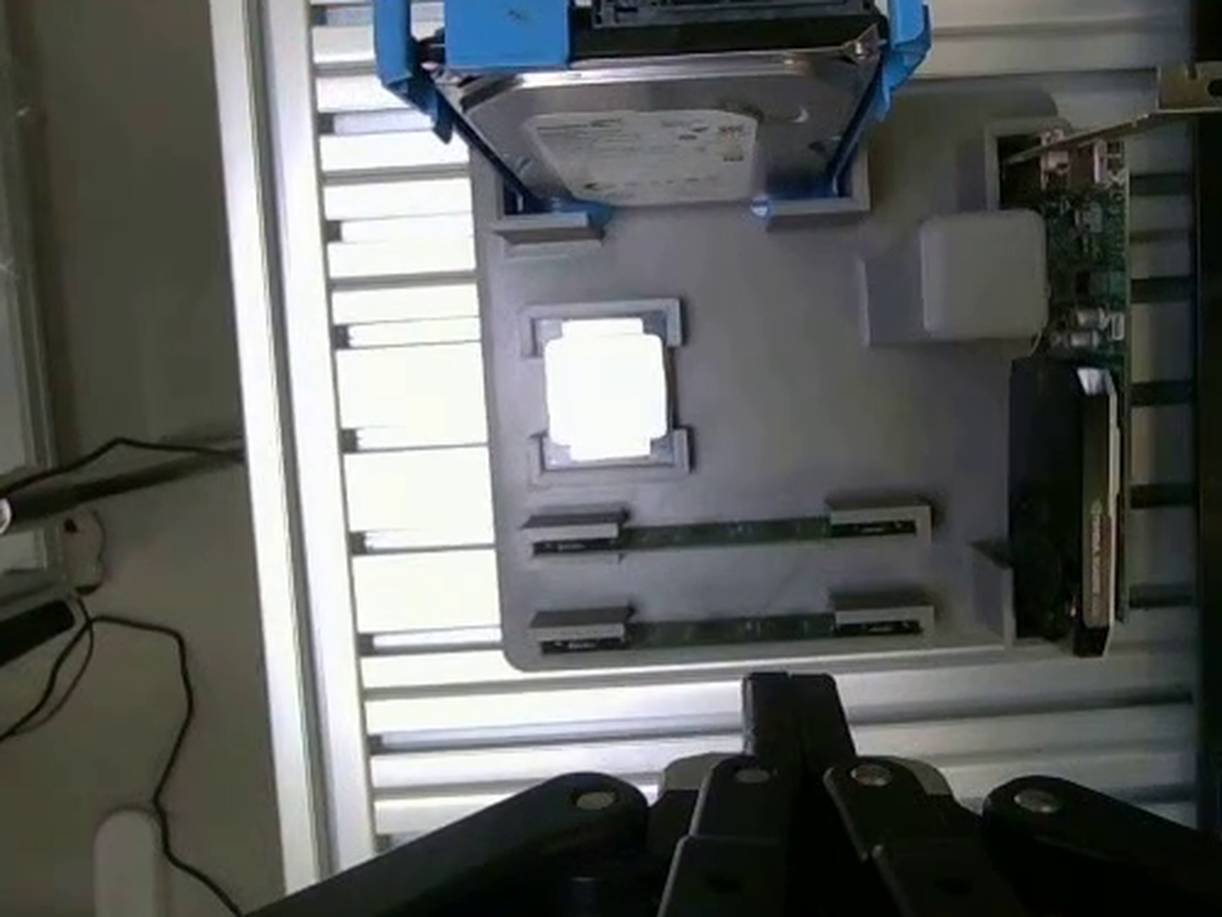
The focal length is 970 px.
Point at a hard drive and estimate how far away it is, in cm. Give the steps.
Location: (646, 96)
Endpoints: (408, 100), (892, 88)
Apparent span = √((892 − 408)² + (100 − 88)²) = 484 px
Physical span ≈ 11.2 cm
Depth = focal length × physical span ÷ apparent span = 970 × 11.2 ÷ 484 = 22.4 cm
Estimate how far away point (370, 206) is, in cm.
36.4
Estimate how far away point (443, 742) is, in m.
0.38
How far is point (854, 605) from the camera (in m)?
0.35
